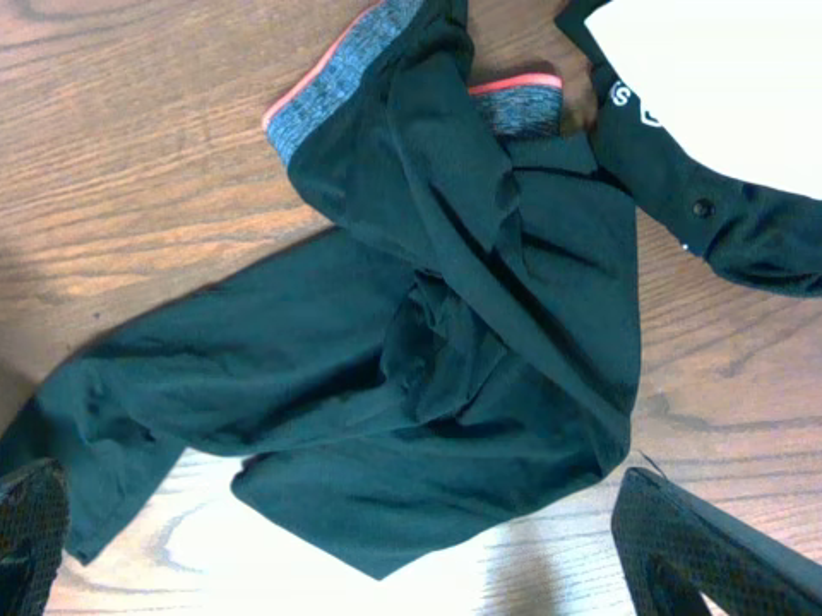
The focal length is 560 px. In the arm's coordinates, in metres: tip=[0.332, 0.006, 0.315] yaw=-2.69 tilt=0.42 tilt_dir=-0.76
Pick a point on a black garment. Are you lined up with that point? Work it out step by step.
Black garment: at (793, 245)
Where the gripper would land: (410, 340)
Offset right in the picture ≈ 0.226 m
Offset up in the picture ≈ 0.064 m
Picture right, in the arm's axes = (cos(yaw), sin(yaw)) = (cos(-2.69), sin(-2.69)) = (-0.900, -0.436)
Picture up, in the arm's axes = (-sin(yaw), cos(yaw)) = (0.436, -0.900)
Move = offset right × picture right + offset up × picture up = 0.226 × (-0.900, -0.436) + 0.064 × (0.436, -0.900) = (-0.175, -0.156) m
Target = tip + move = (0.332, 0.006) + (-0.175, -0.156) = (0.157, -0.150) m
Distance to move = √((-0.175)² + (-0.156)²) = 0.234 m
Lined up (within 0.02 m)? 0.234 ≥ 0.02, so no
